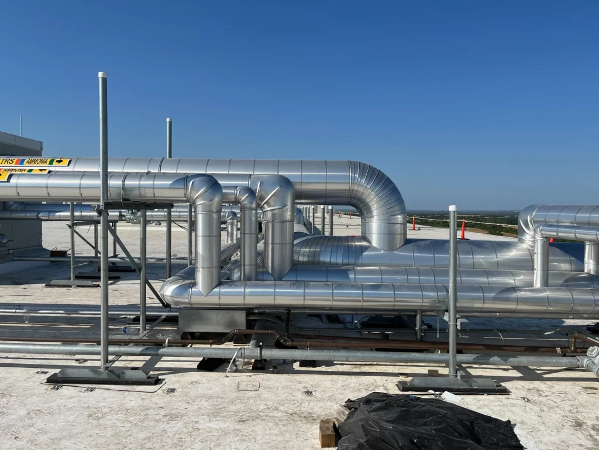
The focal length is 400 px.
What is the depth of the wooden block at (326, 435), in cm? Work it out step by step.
Opposite edges: (326, 418), (329, 448)
Physical span ≈ 33.6 cm
Apparent span = √((329 − 326)² + (448 − 418)²) = 30 px
Distance from the camera = focal length × physical span ÷ apparent span = 400 × 33.6 ÷ 30 = 448.0 cm
